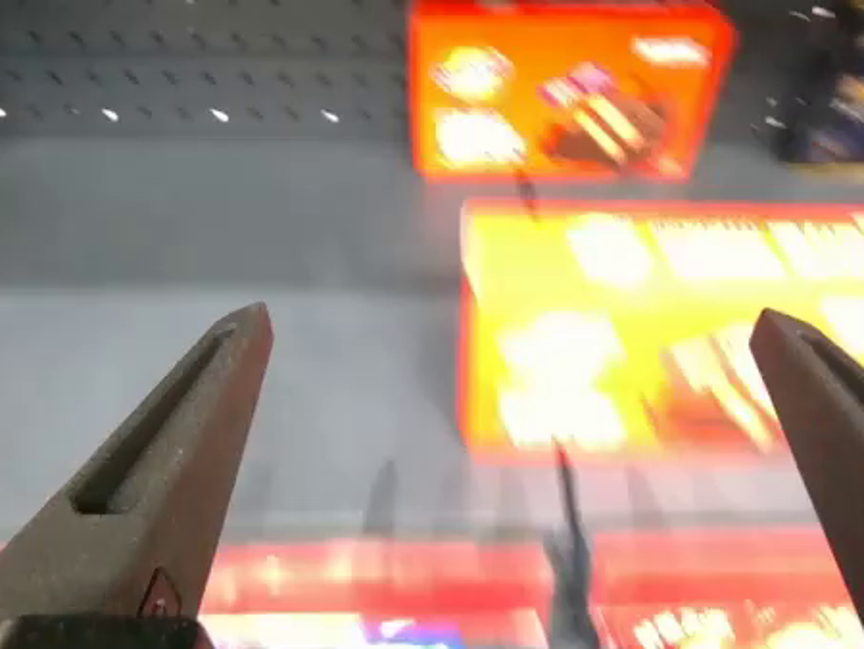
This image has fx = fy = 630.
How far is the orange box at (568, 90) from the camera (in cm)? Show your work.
Physical span ~ 19.3 cm
Endpoints: (411, 89), (716, 91)
Apparent span = sqrt((716 - 411)**2 + (91 - 89)**2) = 305 px
Depth = focal length * physical span / apparent span = 630 * 19.3 / 305 = 39.9 cm
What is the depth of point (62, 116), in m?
0.428
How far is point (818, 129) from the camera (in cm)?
42.5
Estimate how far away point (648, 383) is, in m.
0.260
